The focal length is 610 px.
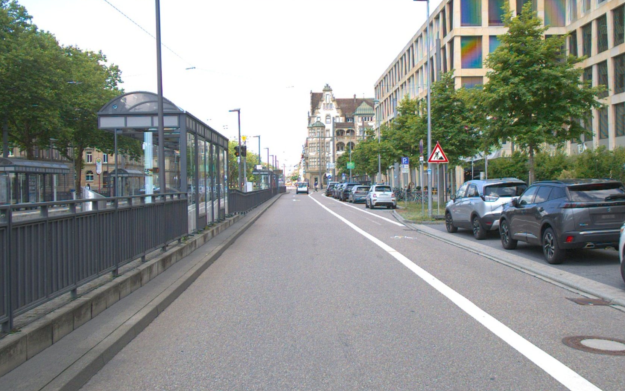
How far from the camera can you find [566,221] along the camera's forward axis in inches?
447

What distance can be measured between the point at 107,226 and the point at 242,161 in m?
21.0

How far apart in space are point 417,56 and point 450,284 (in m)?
70.9

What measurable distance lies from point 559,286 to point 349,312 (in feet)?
13.3

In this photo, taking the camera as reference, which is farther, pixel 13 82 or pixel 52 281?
pixel 13 82

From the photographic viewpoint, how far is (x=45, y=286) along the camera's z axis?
5.45 m

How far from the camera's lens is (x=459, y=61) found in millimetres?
58060

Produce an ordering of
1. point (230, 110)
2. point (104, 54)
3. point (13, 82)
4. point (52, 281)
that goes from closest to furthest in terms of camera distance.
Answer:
point (52, 281) < point (230, 110) < point (13, 82) < point (104, 54)

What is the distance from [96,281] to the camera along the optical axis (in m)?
7.18

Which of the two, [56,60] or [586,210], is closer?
[586,210]

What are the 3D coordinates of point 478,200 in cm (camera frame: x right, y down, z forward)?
(466, 14, 1712)

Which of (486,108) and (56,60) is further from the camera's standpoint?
(56,60)

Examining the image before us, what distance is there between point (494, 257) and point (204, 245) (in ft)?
21.3

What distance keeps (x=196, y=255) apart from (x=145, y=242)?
10.2 ft

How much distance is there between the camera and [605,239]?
36.6 ft

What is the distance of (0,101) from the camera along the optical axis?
1924 inches

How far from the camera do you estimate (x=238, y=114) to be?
92.0ft

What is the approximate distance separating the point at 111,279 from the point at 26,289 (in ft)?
8.25

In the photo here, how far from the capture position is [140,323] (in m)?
6.22

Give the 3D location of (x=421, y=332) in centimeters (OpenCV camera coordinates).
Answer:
(115, 138, 647)

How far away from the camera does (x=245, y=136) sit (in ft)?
102

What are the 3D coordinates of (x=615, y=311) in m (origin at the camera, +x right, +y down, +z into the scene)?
(3.86, 1.41, 7.79)

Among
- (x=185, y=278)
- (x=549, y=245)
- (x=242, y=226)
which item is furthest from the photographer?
(x=242, y=226)
